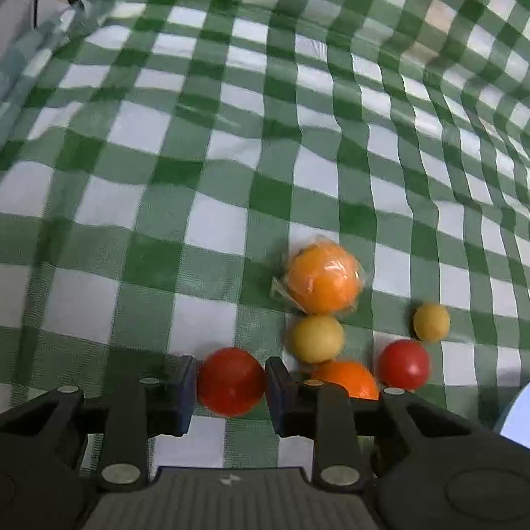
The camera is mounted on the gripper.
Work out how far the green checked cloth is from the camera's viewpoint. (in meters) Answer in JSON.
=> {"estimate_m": 0.324}
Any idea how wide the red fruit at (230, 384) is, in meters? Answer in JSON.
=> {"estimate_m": 0.027}
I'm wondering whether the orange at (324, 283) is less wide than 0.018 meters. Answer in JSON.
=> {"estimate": false}
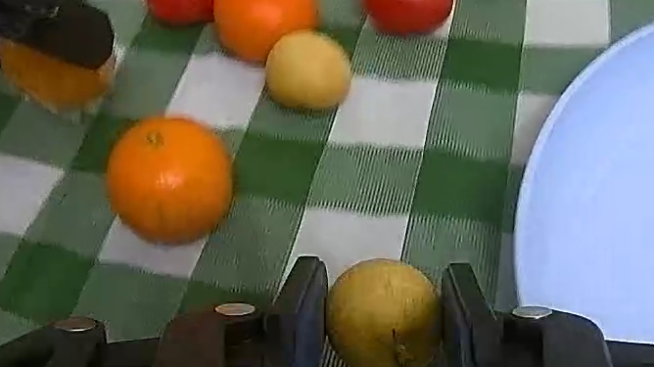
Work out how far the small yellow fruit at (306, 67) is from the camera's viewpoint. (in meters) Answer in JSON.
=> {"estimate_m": 0.241}
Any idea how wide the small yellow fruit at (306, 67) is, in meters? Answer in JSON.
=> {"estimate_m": 0.029}
